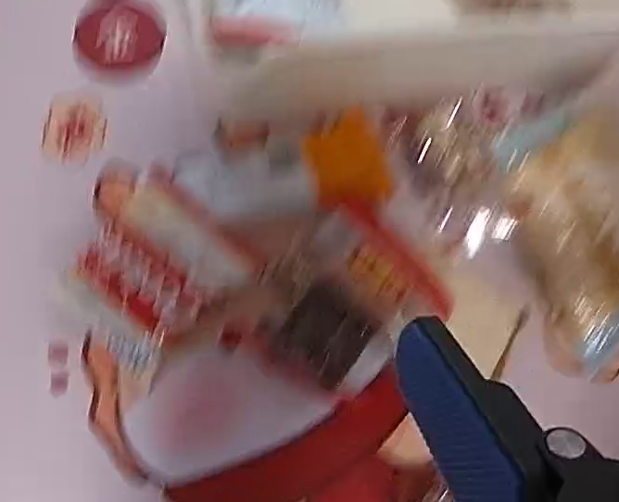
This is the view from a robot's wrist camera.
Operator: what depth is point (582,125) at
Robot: ~0.312 metres.
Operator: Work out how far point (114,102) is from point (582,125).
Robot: ~0.276 metres.
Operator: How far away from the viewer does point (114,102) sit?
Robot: ~0.295 metres.
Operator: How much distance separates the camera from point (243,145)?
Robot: ~0.303 metres.
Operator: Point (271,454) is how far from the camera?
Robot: ~0.261 metres.
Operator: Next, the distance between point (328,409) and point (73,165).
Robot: ~0.182 metres.
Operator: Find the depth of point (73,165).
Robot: ~0.279 metres.
